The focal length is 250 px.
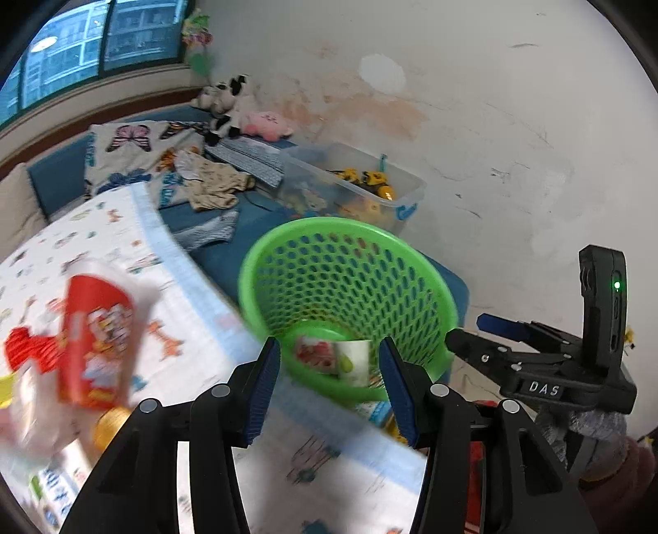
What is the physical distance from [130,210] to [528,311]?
1.205 metres

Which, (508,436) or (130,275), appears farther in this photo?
(130,275)

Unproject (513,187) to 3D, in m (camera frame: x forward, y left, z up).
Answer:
(0.608, -0.587, 0.294)

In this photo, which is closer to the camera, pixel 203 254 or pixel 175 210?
pixel 203 254

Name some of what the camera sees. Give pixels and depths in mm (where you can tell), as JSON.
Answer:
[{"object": "green mesh wastebasket", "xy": [350, 263]}, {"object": "patterned bed cover", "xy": [197, 328], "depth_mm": 218}, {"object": "red snack packet", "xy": [96, 341]}]

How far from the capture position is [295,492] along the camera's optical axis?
138 millimetres

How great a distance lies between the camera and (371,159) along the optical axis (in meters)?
0.862

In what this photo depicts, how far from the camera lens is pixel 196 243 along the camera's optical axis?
0.715 m

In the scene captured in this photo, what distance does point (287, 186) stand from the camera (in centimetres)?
82.4

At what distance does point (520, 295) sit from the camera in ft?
2.436

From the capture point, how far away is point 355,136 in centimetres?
86.1

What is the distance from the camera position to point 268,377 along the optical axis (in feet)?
0.312

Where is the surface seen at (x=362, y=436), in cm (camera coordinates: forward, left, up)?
(17.8, -2.8, -12.9)

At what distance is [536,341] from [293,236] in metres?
0.321

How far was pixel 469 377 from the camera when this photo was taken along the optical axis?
0.984 metres

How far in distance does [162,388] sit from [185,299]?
0.100m

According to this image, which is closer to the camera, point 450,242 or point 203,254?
point 203,254

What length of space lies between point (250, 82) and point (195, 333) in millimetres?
1217
